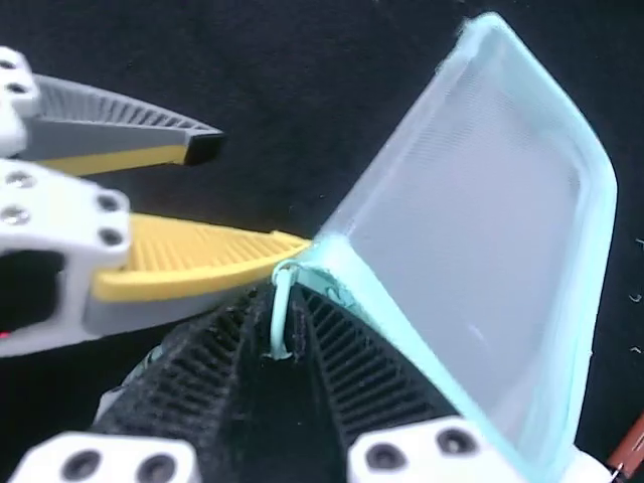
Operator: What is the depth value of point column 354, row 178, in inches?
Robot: 10
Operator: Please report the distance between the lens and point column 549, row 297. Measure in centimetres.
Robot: 25
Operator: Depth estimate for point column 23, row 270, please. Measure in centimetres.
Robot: 10
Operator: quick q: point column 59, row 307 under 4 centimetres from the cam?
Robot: No.
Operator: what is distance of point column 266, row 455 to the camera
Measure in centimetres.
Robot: 21
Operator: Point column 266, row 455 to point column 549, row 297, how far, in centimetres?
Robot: 17
